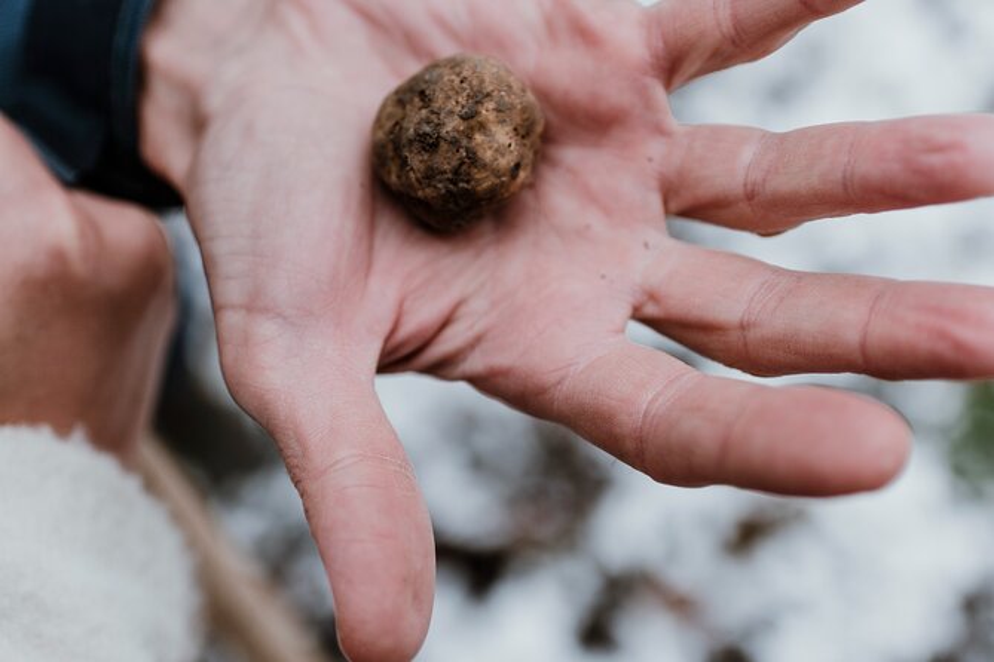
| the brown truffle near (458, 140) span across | 3.0 centimetres |
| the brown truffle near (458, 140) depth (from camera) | 24.5 centimetres |
